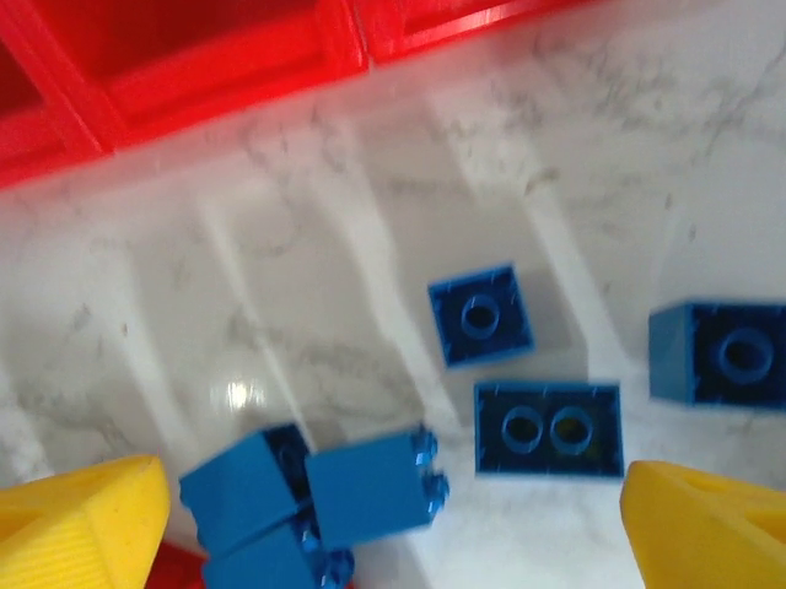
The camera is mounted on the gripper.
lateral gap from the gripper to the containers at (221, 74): 71 mm left.
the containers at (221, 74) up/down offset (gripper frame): 73 mm up.
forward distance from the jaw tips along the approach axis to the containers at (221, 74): 142 mm.
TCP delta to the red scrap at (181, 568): 87 mm left, 109 mm down and 60 mm forward.
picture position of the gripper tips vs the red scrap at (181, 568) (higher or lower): Higher.
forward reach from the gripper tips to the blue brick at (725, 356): 51 mm.
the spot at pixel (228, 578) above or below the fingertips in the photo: Below.
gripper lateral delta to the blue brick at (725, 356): 95 mm right.
